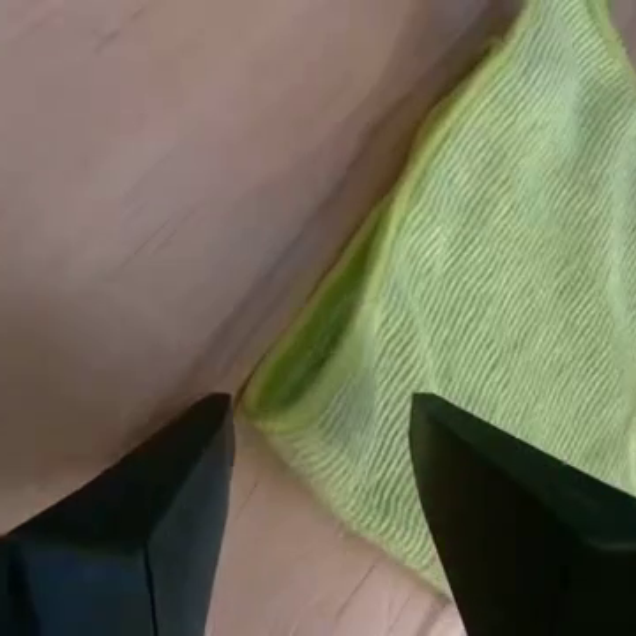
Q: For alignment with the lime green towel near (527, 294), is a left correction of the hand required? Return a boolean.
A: False
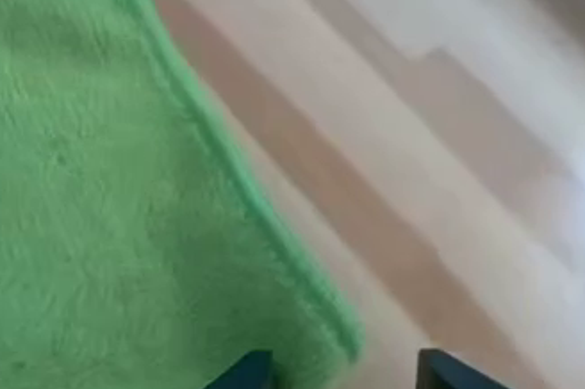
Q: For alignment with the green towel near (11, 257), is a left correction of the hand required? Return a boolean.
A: True
